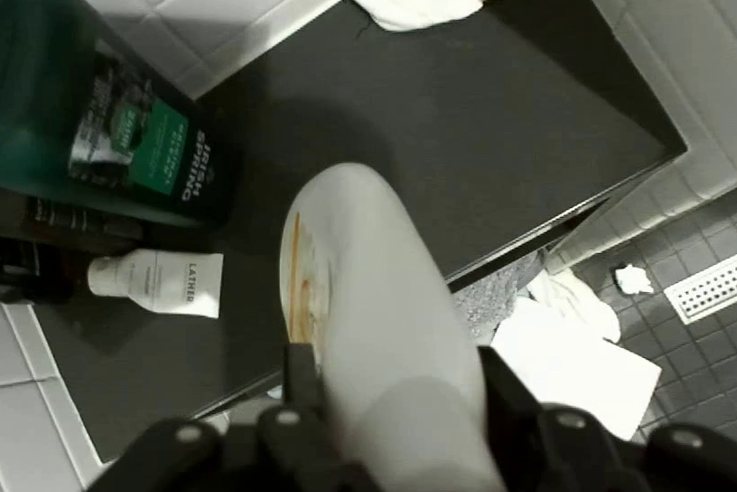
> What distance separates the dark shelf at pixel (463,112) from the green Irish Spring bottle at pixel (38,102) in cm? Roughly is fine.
Roughly 28 centimetres in a straight line.
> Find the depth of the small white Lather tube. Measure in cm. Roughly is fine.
About 50 centimetres from the camera.
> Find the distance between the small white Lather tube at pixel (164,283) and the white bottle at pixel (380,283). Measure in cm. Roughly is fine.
Roughly 35 centimetres in a straight line.
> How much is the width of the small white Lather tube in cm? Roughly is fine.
Around 5 centimetres, I'd say.
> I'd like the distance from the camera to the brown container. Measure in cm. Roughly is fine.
About 40 centimetres from the camera.
